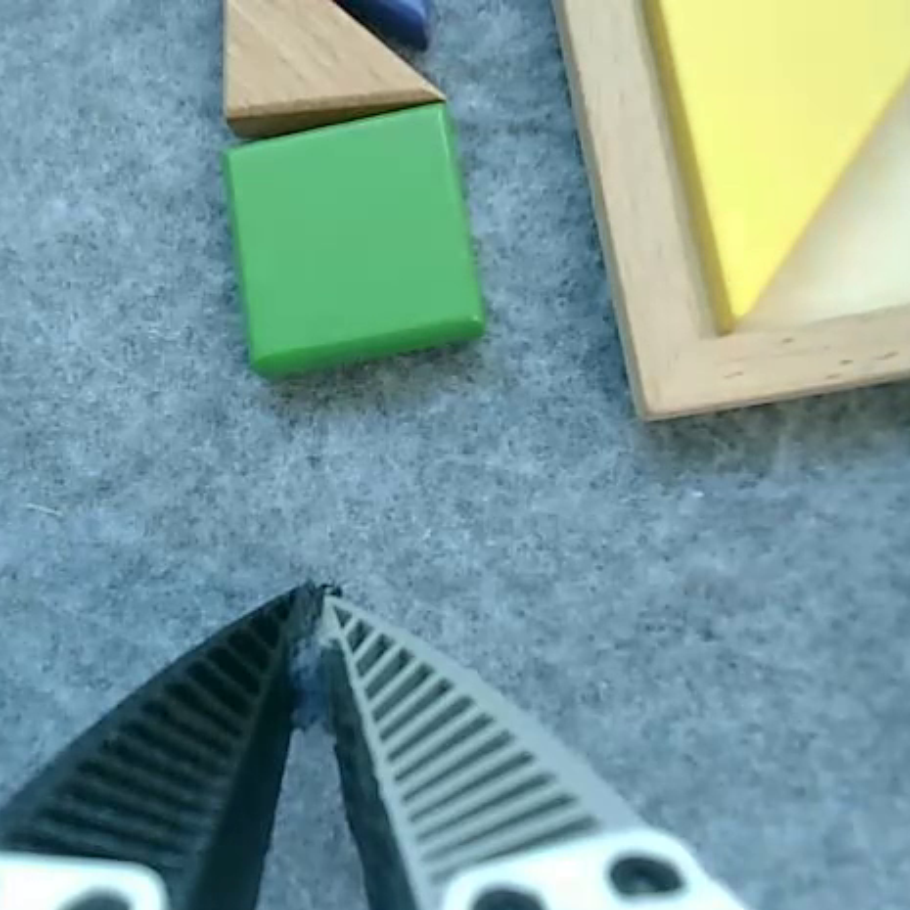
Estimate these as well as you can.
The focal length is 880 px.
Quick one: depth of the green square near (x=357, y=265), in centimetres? Depth: 12.8 centimetres.
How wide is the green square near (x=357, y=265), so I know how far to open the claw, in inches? Close to 1.3 inches.
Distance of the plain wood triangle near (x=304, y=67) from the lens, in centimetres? That's 13.2 centimetres.
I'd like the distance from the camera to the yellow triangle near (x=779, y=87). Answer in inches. Its depth is about 4.8 inches.
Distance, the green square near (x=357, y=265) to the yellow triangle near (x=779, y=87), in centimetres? Estimated: 6.2 centimetres.
